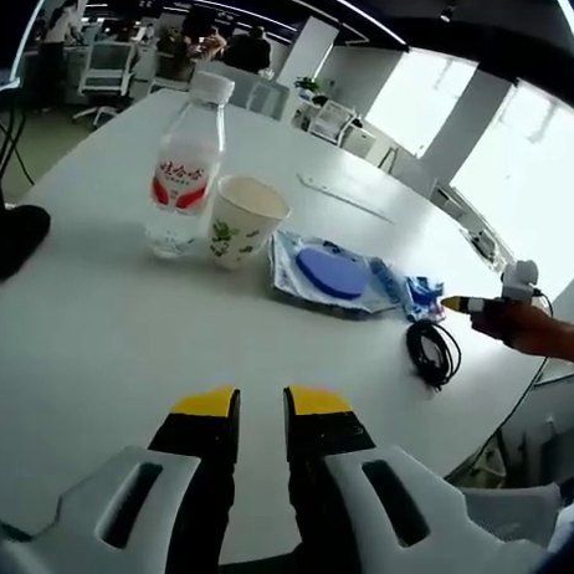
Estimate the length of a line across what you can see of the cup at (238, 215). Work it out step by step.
True size ≈ 8.8 cm
Endpoints: (211, 251), (264, 184)
Size in the image = √((264 − 211)² + (251 − 184)²) = 85 px
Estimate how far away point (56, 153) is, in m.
1.412
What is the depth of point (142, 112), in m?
0.523
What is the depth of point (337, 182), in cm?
65.0
